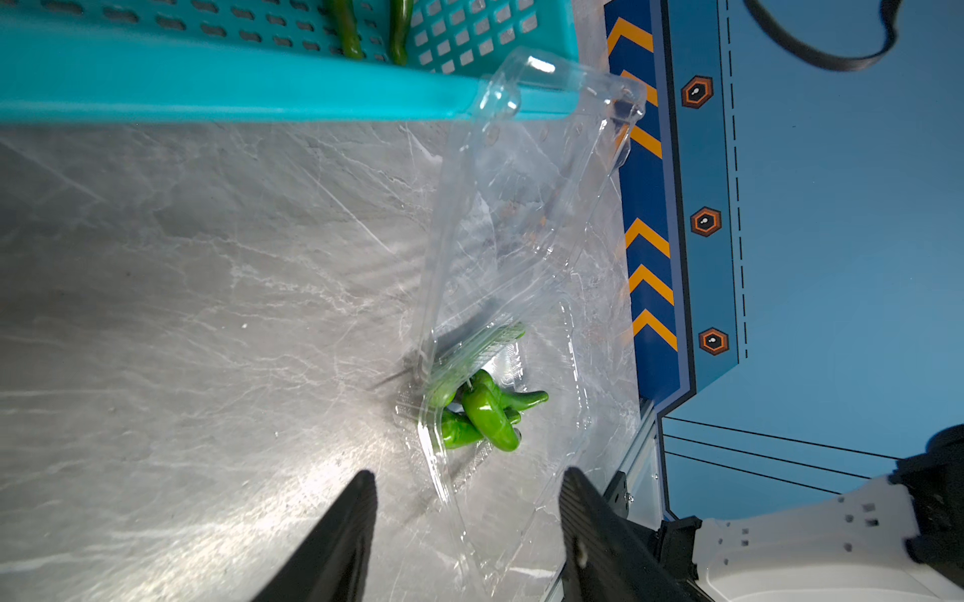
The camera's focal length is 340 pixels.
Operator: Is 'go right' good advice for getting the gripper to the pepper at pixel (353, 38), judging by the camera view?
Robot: no
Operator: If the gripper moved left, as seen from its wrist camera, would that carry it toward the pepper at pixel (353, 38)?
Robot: yes
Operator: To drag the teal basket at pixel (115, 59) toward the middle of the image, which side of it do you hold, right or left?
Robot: right
